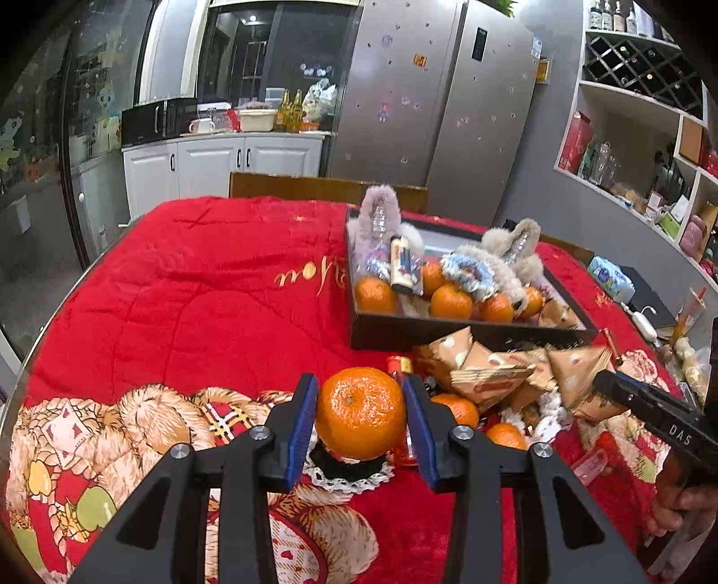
camera range to the spot at pixel (364, 180) (cm):
113
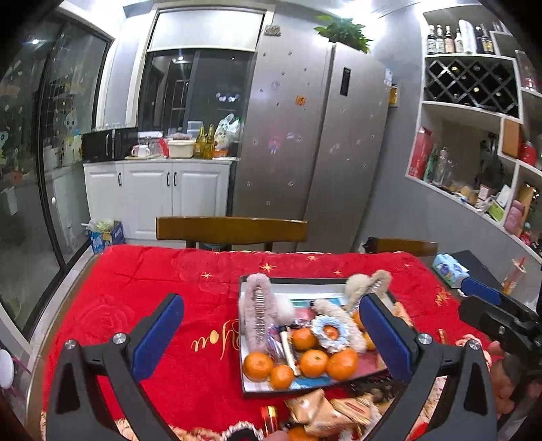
camera range to the spot at pixel (313, 334) (cm):
26
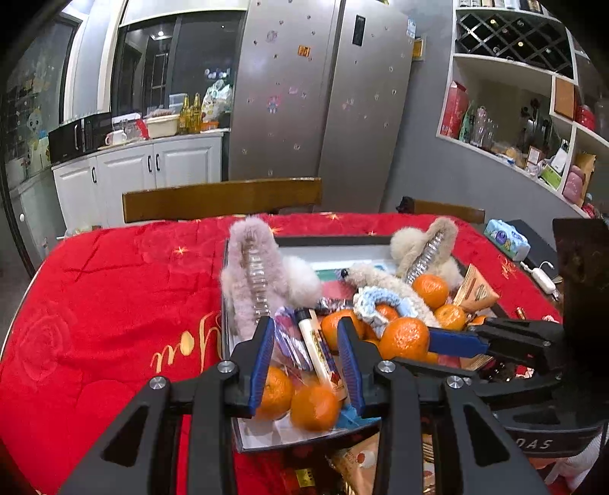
camera range to the dark-framed tray at pixel (305, 240) (cm):
28
